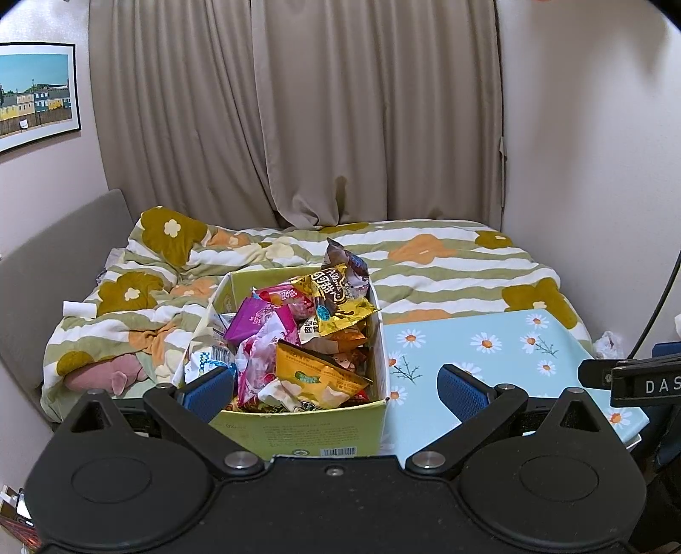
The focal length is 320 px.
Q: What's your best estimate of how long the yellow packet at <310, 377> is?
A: About 3.4 inches, I think.
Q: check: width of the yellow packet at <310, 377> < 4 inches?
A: yes
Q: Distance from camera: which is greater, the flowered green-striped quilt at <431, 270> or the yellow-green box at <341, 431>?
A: Farther: the flowered green-striped quilt
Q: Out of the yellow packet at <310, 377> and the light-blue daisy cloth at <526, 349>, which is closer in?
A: That would be the yellow packet.
